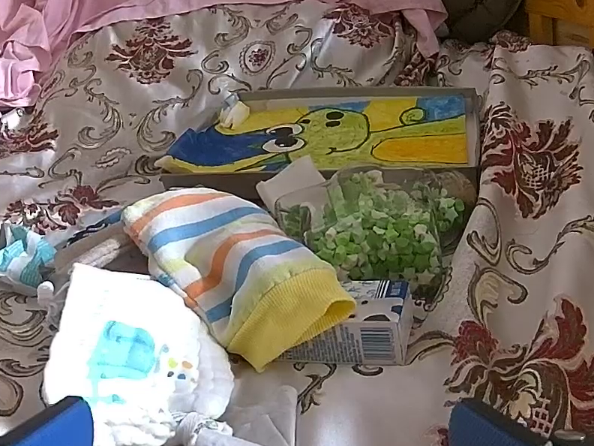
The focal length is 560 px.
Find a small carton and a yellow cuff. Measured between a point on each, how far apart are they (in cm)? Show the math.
Small carton: at (375, 336), depth ≈ 36.0 cm
Yellow cuff: at (308, 302), depth ≈ 36.3 cm
Gap across the image ≈ 4.9 cm
Depth gap = 36.3 - 36.0 = 0.3 cm
Straight-line distance = sqrt(gap across the image^2 + depth gap^2) = sqrt(4.9^2 + 0.3^2) = 4.9 cm
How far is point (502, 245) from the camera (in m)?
0.424
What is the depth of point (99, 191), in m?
0.698
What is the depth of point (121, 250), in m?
0.419
